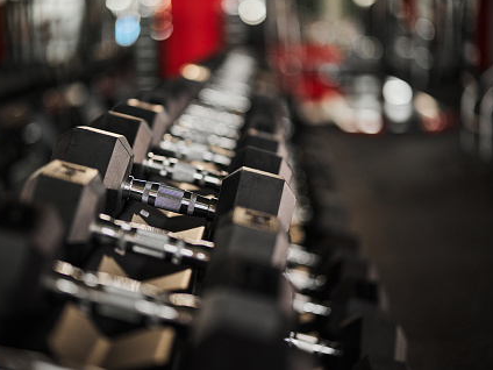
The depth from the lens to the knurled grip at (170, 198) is 1.094 meters.
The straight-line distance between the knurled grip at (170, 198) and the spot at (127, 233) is 0.147 meters.
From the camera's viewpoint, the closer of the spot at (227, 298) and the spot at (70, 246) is the spot at (227, 298).
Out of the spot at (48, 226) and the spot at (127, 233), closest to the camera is the spot at (48, 226).
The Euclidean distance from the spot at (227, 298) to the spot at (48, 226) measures 0.177 meters.
